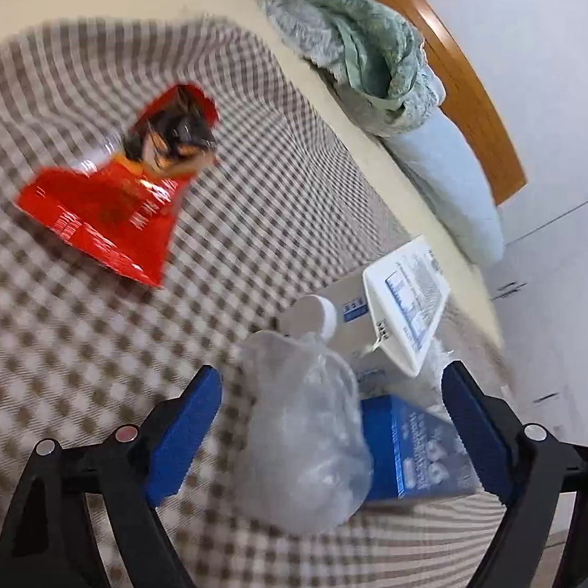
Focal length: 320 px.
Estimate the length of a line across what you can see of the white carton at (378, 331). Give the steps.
True size ≈ 6.1 cm
Edges: (349, 275), (401, 375)
Size in pixels = √((401 − 349)² + (375 − 275)²) = 113 px
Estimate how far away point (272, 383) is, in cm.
13.0
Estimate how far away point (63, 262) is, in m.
0.105
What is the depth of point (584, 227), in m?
1.779
